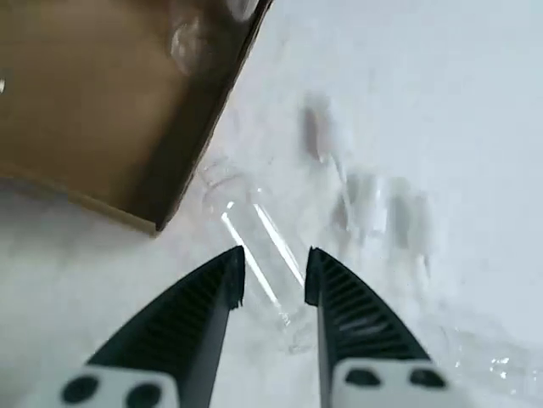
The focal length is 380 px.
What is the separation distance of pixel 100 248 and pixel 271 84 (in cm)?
14.1

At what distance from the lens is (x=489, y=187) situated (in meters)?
0.275

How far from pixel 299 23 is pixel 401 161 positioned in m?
0.116

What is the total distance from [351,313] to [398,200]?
17.1 centimetres

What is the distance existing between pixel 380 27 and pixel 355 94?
58 millimetres

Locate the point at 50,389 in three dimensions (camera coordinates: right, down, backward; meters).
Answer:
(-0.041, 0.036, -0.072)

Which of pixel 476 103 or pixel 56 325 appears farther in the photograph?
pixel 476 103

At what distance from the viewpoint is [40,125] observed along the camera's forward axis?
20.7 cm

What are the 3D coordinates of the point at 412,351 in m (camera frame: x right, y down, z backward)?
(0.032, 0.034, -0.086)

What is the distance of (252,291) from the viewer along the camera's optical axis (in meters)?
0.223

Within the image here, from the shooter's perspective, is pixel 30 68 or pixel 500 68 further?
pixel 500 68

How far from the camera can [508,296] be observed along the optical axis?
0.264 meters

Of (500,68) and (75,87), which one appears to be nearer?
(75,87)

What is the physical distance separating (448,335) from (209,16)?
252 millimetres

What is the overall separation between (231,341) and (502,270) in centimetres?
19.1

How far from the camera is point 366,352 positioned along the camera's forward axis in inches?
3.37

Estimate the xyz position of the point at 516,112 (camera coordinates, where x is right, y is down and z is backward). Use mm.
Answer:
(190, -66, -295)

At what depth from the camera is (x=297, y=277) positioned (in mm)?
230

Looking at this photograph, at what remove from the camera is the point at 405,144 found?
0.865ft

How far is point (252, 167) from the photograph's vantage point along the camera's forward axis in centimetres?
23.3

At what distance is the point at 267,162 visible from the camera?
236 millimetres
